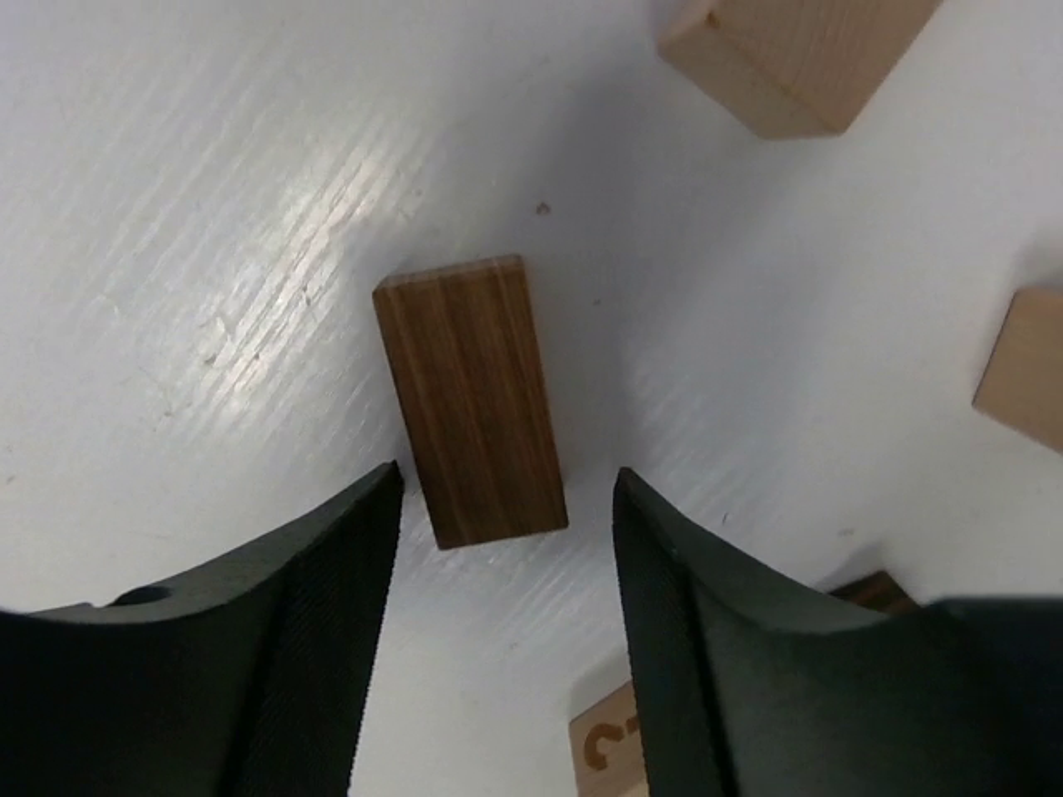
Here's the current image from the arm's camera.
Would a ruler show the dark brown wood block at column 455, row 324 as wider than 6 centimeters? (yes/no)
No

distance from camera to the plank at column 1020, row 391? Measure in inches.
Somewhere near 5.6 inches.

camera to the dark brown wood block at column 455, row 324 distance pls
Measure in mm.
About 127 millimeters from the camera.

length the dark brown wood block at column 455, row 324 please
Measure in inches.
Roughly 2.4 inches at its longest.

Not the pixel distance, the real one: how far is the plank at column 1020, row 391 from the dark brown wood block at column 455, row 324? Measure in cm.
Approximately 12.5 centimeters.

